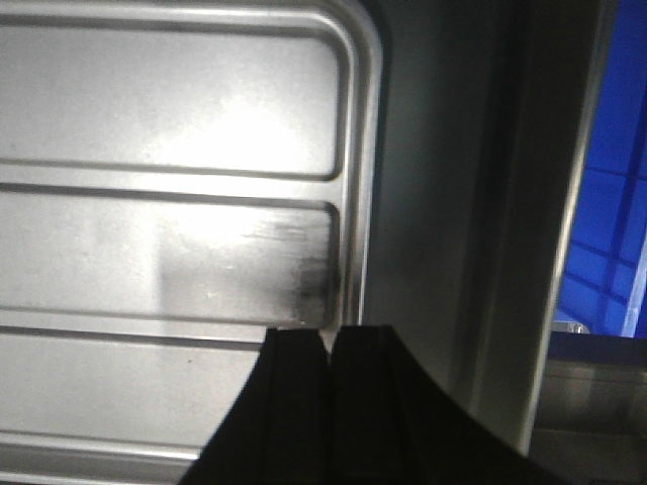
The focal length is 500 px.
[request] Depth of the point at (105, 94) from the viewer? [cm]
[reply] Around 13.4 centimeters.
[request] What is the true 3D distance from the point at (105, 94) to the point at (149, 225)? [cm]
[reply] Around 3.7 centimeters.
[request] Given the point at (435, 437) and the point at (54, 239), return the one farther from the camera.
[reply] The point at (54, 239).
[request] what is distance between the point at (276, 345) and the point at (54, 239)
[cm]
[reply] Around 8.1 centimeters.
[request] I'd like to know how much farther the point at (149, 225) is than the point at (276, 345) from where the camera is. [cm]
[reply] Around 3.7 centimeters.
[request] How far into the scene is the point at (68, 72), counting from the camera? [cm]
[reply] Around 13.3 centimeters.
